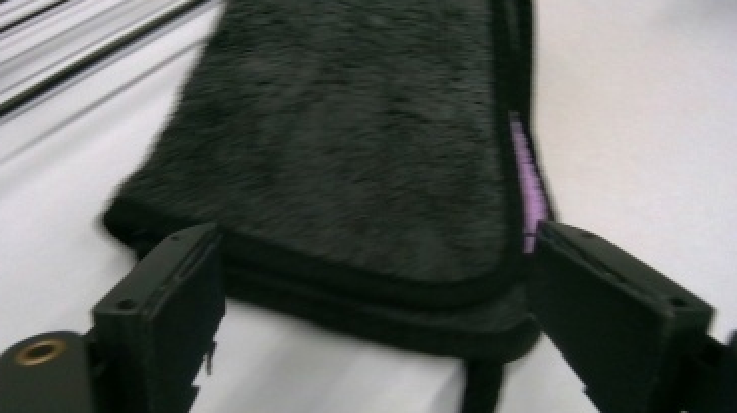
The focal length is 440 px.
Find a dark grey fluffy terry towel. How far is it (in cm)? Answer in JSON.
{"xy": [332, 147], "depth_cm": 16.9}
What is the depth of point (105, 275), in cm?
16.0
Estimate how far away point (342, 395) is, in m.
0.142
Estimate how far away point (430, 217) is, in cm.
15.5
